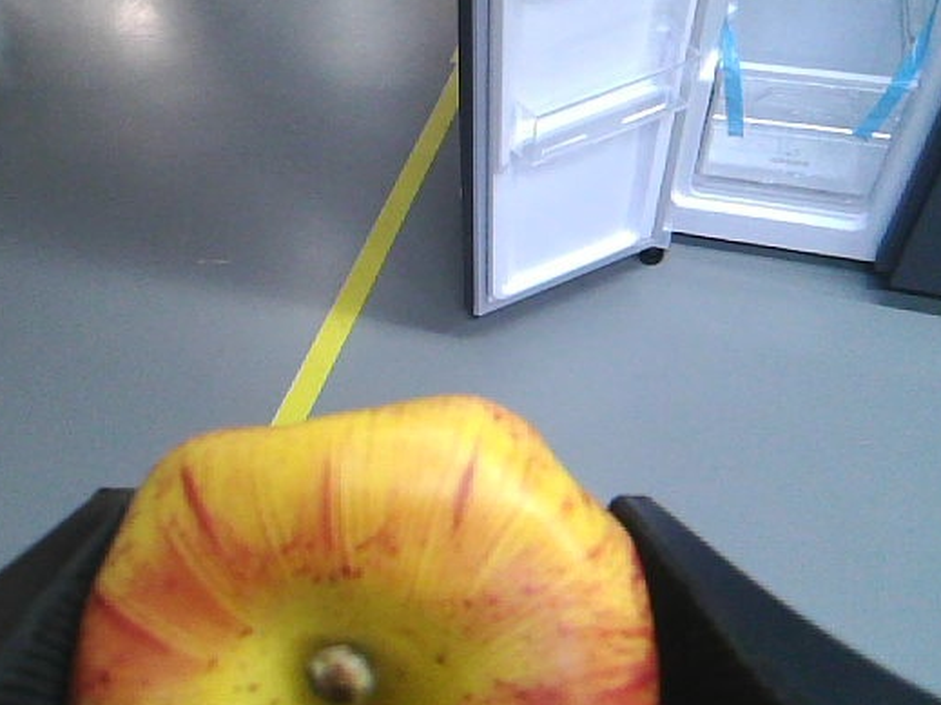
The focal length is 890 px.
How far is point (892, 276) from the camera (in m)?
1.525
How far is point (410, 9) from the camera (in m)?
2.403
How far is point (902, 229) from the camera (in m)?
1.486
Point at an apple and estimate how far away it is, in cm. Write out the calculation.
Position in the image: (378, 602)
Edge pixels: (89, 597), (646, 597)
Apparent size = 646 - 89 = 557 px
Physical size ≈ 5.8 cm
Distance from the camera = focal length * physical size / apparent size = 890 * 5.8 / 557 = 9.3 cm
